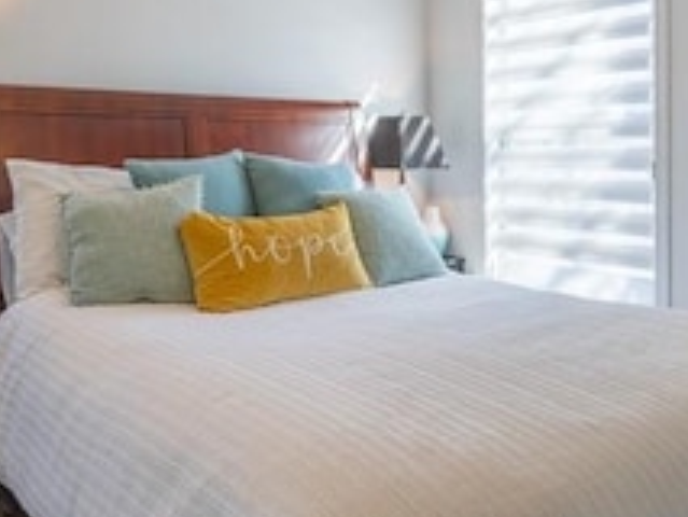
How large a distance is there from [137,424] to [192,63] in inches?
88.5

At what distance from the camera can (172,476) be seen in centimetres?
150

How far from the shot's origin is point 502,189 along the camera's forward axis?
13.1 ft

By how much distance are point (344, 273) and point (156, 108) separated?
122 centimetres

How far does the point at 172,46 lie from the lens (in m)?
3.51

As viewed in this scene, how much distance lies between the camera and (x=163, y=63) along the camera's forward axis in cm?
350

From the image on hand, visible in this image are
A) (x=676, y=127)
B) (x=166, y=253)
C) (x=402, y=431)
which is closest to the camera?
(x=402, y=431)

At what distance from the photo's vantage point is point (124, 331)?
221 centimetres

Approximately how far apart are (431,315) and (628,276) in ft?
4.87

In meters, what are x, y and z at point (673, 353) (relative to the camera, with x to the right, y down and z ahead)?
(0.74, 0.20, 1.83)

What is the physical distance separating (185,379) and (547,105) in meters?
2.51

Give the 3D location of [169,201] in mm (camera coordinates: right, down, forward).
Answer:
(-567, -201, 2734)

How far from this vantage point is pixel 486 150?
4.02 m

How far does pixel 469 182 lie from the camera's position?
4139 millimetres

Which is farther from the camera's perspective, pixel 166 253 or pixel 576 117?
pixel 576 117

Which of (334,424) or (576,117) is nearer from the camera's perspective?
(334,424)

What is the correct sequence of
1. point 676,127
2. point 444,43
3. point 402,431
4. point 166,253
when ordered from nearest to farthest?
point 402,431, point 166,253, point 676,127, point 444,43

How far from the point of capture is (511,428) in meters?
1.44

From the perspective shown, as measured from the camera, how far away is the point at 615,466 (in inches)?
54.1

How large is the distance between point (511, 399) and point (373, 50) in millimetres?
2883

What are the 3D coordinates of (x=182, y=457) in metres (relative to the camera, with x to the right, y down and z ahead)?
(-0.28, 0.34, 1.50)

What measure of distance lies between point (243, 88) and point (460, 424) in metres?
2.61
